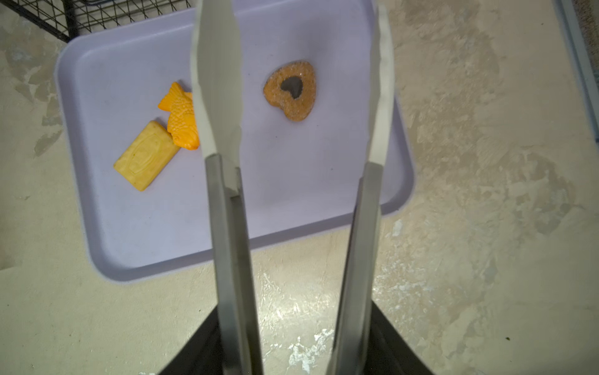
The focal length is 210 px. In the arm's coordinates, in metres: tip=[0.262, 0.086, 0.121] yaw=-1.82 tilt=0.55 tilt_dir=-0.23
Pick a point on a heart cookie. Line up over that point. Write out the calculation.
Heart cookie: pixel (291, 90)
Spot straight below the gripper: (298, 251)
Offset right in the picture ≈ -0.008 m
Offset up in the picture ≈ 0.145 m
Picture right, in the arm's axes = (cos(yaw), sin(yaw)) = (cos(-1.82), sin(-1.82)) = (-0.247, -0.969)
Picture up, in the arm's axes = (-sin(yaw), cos(yaw)) = (0.969, -0.247)
Move = offset right × picture right + offset up × picture up = -0.008 × (-0.247, -0.969) + 0.145 × (0.969, -0.247) = (0.142, -0.028) m
New position = tip + move = (0.262, 0.086) + (0.142, -0.028) = (0.404, 0.058) m
Distance to move = √(0.142² + (-0.028)²) = 0.145 m
Lined up to begin with (within 0.02 m)? 0.145 ≥ 0.02, so no
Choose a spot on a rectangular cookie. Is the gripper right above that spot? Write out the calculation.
Rectangular cookie: pixel (145, 155)
Spot straight below the gripper: (298, 251)
Offset right in the picture ≈ -0.150 m
Offset up in the picture ≈ 0.086 m
Picture right, in the arm's axes = (cos(yaw), sin(yaw)) = (cos(-1.82), sin(-1.82)) = (-0.247, -0.969)
Picture up, in the arm's axes = (-sin(yaw), cos(yaw)) = (0.969, -0.247)
Move = offset right × picture right + offset up × picture up = -0.150 × (-0.247, -0.969) + 0.086 × (0.969, -0.247) = (0.120, 0.124) m
New position = tip + move = (0.262, 0.086) + (0.120, 0.124) = (0.382, 0.210) m
Distance to move = √(0.120² + 0.124²) = 0.173 m
Lined up (within 0.02 m)? 0.173 ≥ 0.02, so no
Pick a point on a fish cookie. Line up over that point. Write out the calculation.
Fish cookie: pixel (181, 117)
Spot straight below the gripper: (298, 251)
Offset right in the picture ≈ -0.112 m
Offset up in the picture ≈ 0.118 m
Picture right, in the arm's axes = (cos(yaw), sin(yaw)) = (cos(-1.82), sin(-1.82)) = (-0.247, -0.969)
Picture up, in the arm's axes = (-sin(yaw), cos(yaw)) = (0.969, -0.247)
Move = offset right × picture right + offset up × picture up = -0.112 × (-0.247, -0.969) + 0.118 × (0.969, -0.247) = (0.142, 0.079) m
New position = tip + move = (0.262, 0.086) + (0.142, 0.079) = (0.404, 0.165) m
Distance to move = √(0.142² + 0.079²) = 0.162 m
Lined up to begin with (within 0.02 m)? 0.162 ≥ 0.02, so no
